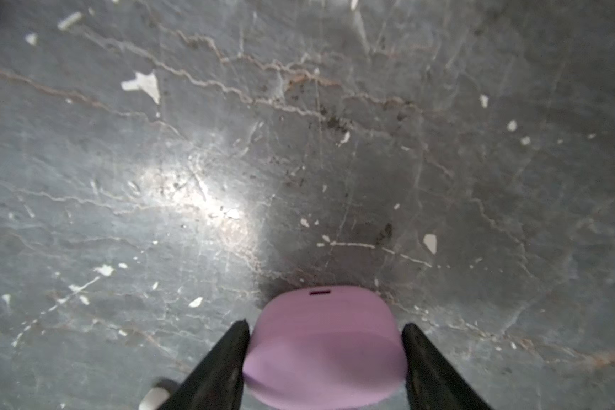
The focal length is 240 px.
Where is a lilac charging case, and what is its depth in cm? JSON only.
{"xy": [325, 355], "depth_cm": 7.9}
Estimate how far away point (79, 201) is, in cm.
8.7
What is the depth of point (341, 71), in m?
0.073
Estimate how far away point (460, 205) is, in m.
0.090
